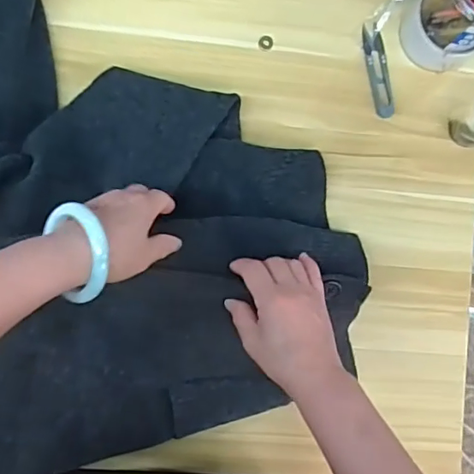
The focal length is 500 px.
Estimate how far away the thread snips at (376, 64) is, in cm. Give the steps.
Edges: (365, 23), (383, 118)
True size ≈ 10.5 cm
Apparent size = √((383 − 365)² + (118 − 23)²) = 97 px
Distance from the camera = focal length × true size ÷ apparent size = 500 × 10.5 ÷ 97 = 54.1 cm
